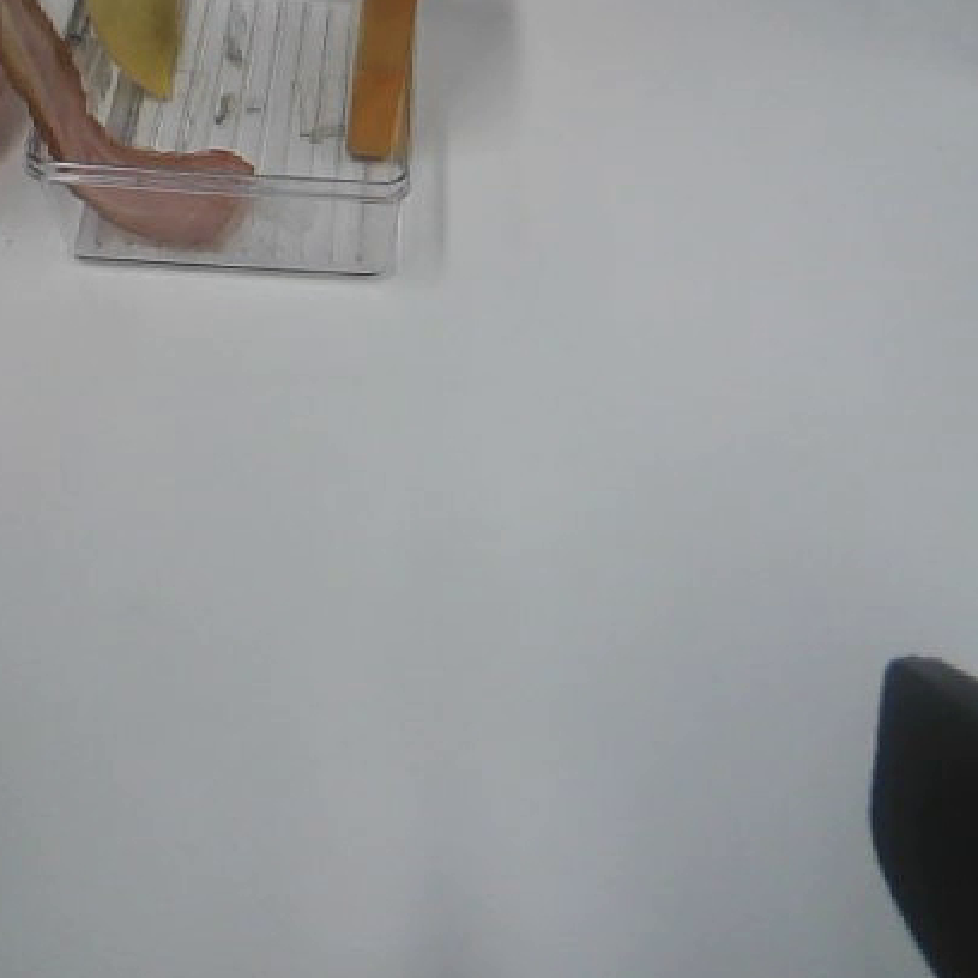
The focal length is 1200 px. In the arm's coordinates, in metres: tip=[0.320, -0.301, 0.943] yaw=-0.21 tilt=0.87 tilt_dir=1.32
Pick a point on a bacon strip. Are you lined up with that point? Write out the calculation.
Bacon strip: at (34, 58)
Going straight down, the gripper lands at: (341, 975)
Gap right in the image ~ -0.112 m
Gap up in the image ~ 0.283 m
Image right, in the arm's axes = (cos(yaw), sin(yaw)) = (cos(-0.21), sin(-0.21)) = (0.978, -0.208)
Image up, in the arm's axes = (-sin(yaw), cos(yaw)) = (0.208, 0.978)
Move = gap right * image right + gap up * image up = -0.112 * (0.978, -0.208) + 0.283 * (0.208, 0.978) = (-0.051, 0.300) m
New position = tip + move = (0.320, -0.301) + (-0.051, 0.300) = (0.269, -0.001) m
Distance to move = sqrt((-0.051)**2 + 0.300**2) = 0.304 m
Lined up (within 0.02 m)? 0.304 >= 0.02, so no
